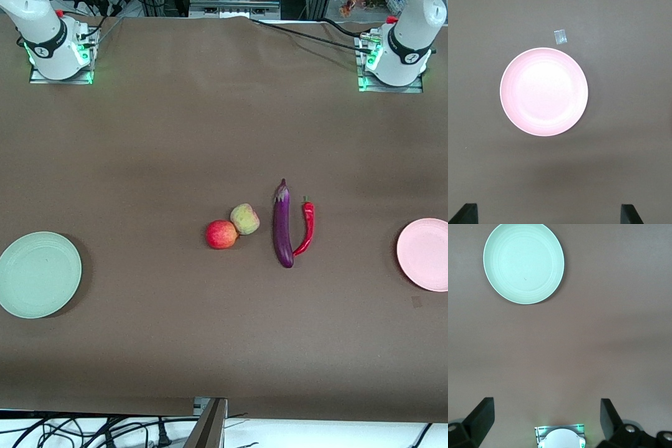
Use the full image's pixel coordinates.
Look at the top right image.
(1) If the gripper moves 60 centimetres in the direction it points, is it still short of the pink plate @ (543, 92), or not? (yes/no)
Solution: no
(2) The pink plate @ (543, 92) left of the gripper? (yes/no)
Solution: yes
